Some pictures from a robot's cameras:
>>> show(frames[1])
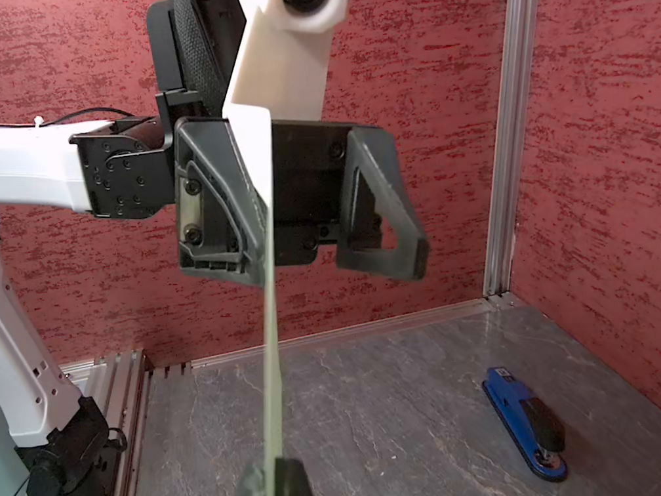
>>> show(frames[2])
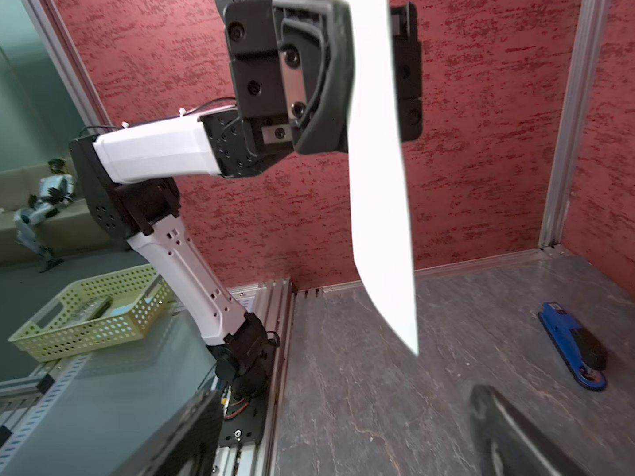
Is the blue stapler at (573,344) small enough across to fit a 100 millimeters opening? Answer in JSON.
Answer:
{"estimate": true}
